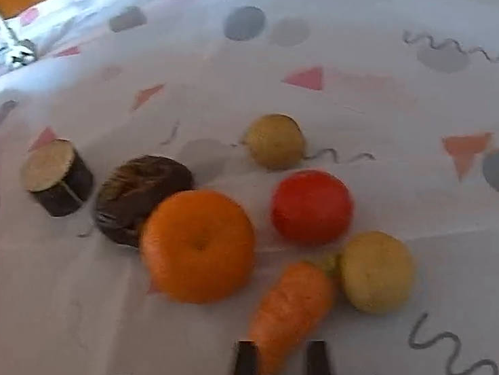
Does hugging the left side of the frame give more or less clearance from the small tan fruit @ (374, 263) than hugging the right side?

more

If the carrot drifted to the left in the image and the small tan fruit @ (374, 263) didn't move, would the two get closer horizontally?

no

